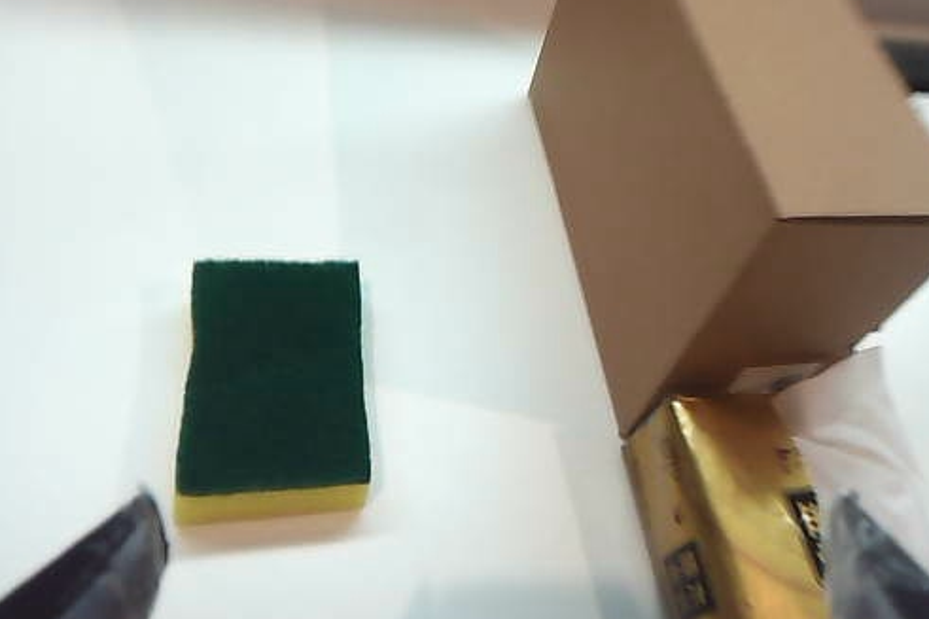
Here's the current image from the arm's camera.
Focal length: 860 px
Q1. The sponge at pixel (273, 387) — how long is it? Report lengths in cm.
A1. 10.6 cm

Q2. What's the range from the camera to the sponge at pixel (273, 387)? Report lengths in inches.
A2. 13.6 in

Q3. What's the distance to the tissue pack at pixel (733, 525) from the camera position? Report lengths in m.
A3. 0.332 m

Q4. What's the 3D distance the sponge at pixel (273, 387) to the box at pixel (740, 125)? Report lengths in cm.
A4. 21.1 cm

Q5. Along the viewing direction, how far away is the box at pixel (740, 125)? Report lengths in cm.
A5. 31.4 cm

